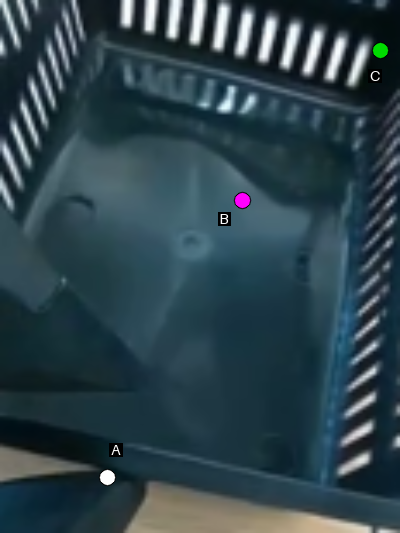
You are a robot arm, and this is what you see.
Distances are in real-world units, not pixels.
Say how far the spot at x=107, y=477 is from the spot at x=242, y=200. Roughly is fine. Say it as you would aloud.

eleven centimetres

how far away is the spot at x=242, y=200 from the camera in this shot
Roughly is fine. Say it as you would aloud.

nineteen centimetres

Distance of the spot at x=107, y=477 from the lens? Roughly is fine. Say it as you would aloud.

nine centimetres

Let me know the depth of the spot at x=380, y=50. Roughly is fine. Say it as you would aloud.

nineteen centimetres

